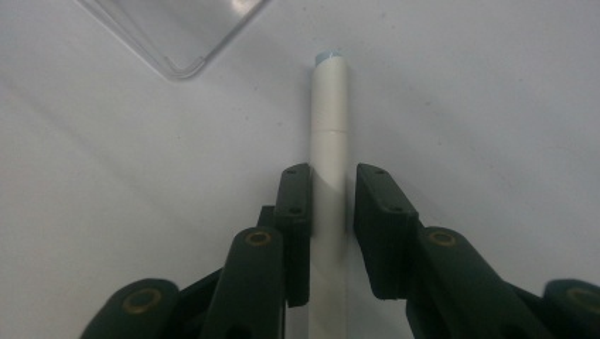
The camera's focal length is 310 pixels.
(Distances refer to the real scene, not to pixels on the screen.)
Going straight from pixel x=120, y=242 to pixel x=395, y=137 covers 106 mm.
Between pixel x=477, y=37 and the white marker @ x=329, y=127, the one more in the foreground is the white marker @ x=329, y=127.
Judging by eye, pixel x=534, y=113 is 123 mm from the camera.
From the viewpoint of this photo, pixel x=120, y=242 is 106 mm away.
Judging by eye, pixel x=524, y=50 is 125 mm from the camera.
